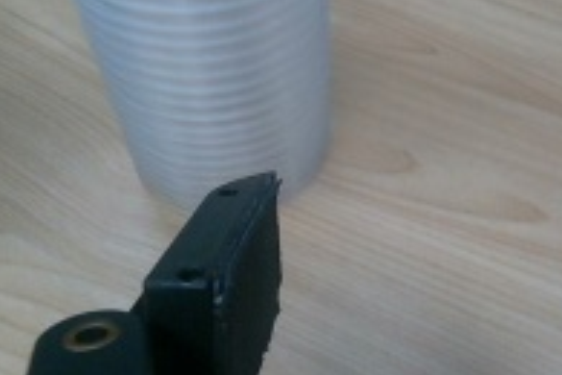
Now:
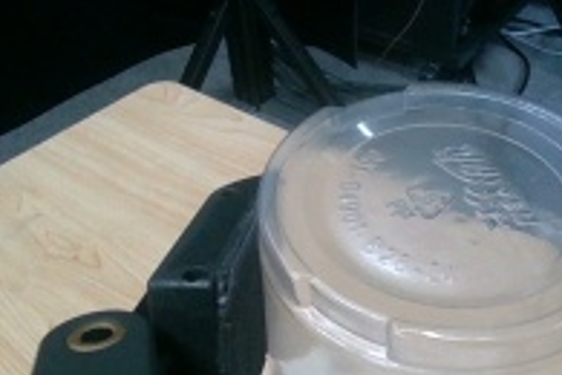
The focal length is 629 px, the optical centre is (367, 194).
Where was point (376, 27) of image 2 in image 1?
out of view
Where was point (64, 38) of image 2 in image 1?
out of view
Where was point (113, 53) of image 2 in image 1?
out of view
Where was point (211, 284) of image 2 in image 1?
on the gripper
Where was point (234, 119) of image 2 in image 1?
out of view
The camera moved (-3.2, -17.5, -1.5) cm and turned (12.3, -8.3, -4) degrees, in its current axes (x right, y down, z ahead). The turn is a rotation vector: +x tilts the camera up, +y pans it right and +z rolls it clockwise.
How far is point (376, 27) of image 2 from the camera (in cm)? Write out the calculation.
In image 1: out of view, so can't triangulate
Depth by eye ≈ 160.5 cm
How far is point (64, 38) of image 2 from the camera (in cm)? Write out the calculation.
In image 1: out of view, so can't triangulate
Depth by eye ≈ 136.9 cm
